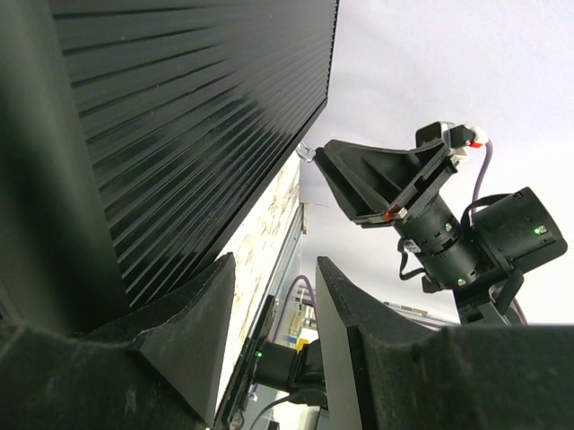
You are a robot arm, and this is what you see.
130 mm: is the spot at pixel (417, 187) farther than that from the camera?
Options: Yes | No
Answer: Yes
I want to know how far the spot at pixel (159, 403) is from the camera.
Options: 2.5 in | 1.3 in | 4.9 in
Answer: 2.5 in
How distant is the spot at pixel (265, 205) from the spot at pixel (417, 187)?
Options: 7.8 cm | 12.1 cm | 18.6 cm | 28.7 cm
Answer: 18.6 cm
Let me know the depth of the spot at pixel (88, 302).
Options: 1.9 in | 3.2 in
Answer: 3.2 in
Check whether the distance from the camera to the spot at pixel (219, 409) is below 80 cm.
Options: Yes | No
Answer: Yes
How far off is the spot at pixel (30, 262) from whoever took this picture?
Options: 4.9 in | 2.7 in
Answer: 2.7 in
